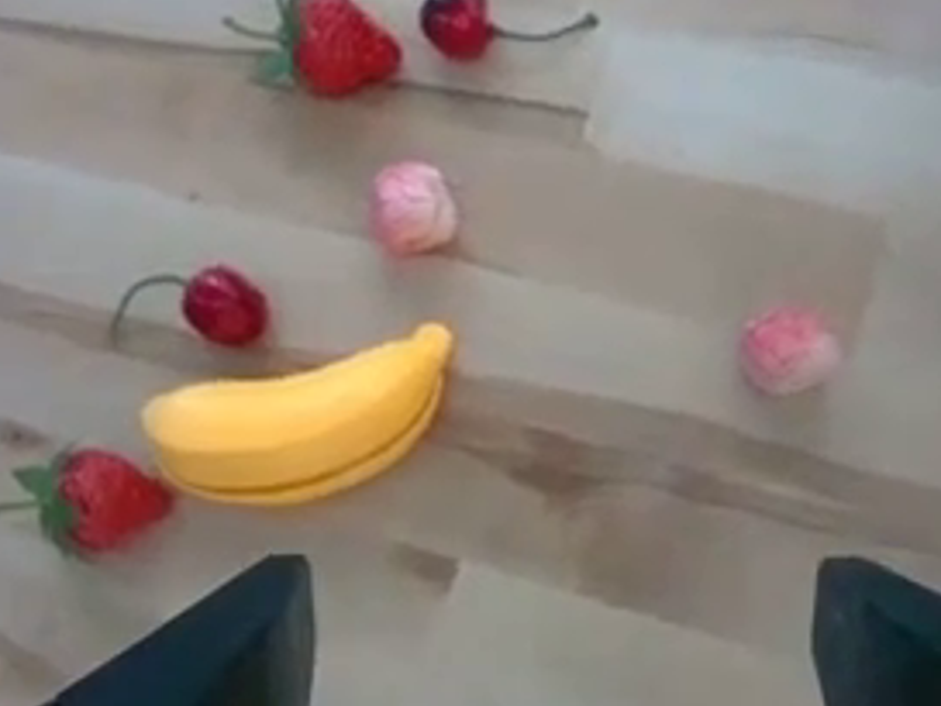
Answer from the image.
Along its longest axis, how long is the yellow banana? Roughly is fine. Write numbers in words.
Eighty-eight millimetres
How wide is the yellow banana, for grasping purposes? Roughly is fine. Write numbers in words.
Thirty-seven millimetres
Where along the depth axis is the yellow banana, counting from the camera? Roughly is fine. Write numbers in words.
Three hundred twenty-one millimetres
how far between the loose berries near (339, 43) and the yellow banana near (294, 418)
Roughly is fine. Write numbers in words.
One hundred nineteen millimetres
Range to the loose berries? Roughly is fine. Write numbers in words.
Three hundred forty-seven millimetres
